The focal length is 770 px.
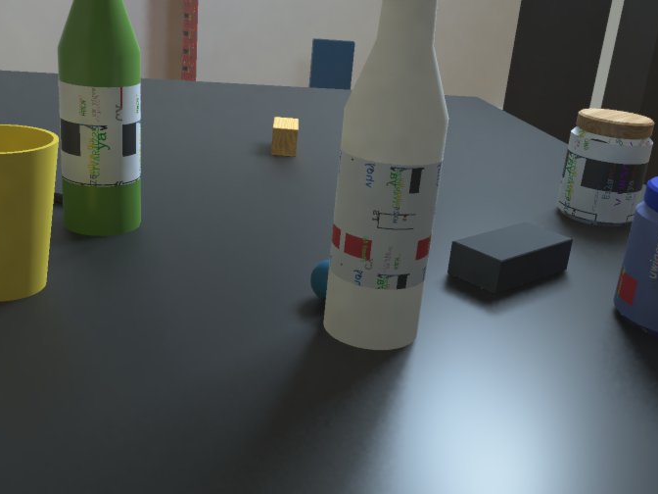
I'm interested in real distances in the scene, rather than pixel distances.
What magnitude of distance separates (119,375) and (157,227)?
231 millimetres

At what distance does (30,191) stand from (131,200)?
0.15 metres

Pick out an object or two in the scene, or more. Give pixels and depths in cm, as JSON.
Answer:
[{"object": "block", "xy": [284, 136], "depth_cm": 86.7}]

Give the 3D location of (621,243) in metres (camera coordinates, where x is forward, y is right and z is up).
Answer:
(0.693, 0.261, 0.003)

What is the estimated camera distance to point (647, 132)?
70.8 cm

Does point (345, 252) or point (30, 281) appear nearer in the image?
point (345, 252)

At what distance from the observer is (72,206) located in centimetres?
59.2

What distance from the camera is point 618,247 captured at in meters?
0.68

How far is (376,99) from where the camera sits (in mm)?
419

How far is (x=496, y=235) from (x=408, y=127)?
0.687 feet

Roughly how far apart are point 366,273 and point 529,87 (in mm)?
1961

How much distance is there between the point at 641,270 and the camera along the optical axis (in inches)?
20.20

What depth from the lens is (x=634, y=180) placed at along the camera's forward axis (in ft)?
2.35

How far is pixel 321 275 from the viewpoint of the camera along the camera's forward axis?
0.51 meters

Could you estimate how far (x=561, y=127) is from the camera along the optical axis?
2.25 meters

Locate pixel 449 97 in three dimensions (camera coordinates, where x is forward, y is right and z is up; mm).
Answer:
(1355, 212, 262)

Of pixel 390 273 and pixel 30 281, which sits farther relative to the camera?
pixel 30 281
